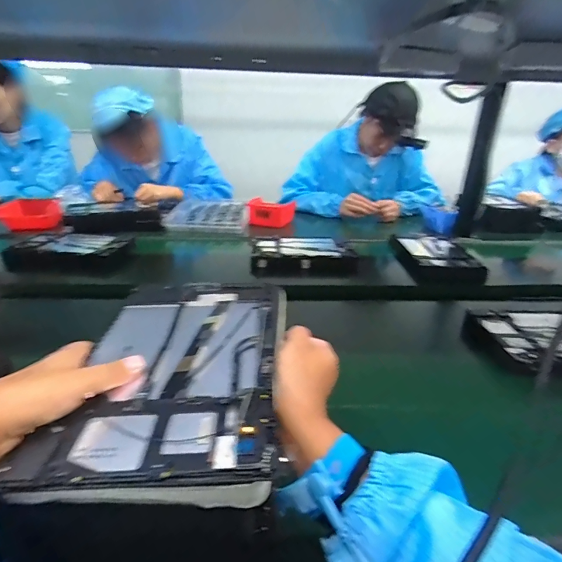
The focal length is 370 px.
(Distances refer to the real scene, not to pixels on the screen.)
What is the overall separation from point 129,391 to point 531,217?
1.209 meters

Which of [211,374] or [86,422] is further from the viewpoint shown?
[211,374]

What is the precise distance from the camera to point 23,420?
8.28 inches

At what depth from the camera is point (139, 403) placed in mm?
246

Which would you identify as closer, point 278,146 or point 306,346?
point 306,346

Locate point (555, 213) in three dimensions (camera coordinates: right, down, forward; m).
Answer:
(0.907, -0.223, 1.226)

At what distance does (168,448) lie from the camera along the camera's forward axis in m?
0.214

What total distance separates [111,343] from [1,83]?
1.252 meters

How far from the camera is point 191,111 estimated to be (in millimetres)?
2050

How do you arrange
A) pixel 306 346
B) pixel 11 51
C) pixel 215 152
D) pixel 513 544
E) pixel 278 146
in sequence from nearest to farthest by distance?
1. pixel 513 544
2. pixel 306 346
3. pixel 11 51
4. pixel 278 146
5. pixel 215 152

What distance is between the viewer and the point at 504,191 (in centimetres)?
141.6

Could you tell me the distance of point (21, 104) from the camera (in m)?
1.239

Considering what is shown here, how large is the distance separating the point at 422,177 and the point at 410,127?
221 mm

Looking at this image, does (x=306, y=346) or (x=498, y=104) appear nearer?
(x=306, y=346)

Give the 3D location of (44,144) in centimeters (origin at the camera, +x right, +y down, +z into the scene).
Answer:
(-83.5, -48.3, 130.6)

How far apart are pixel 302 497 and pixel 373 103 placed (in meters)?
1.199

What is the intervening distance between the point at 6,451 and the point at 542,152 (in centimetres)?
184.1

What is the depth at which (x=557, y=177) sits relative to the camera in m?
1.435

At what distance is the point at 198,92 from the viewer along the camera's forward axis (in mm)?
1912

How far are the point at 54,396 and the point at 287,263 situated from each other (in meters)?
0.635

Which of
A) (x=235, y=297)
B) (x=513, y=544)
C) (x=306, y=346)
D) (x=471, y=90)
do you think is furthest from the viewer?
(x=471, y=90)

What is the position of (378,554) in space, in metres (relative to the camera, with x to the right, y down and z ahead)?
(0.053, 0.149, 0.202)

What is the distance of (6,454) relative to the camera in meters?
0.210
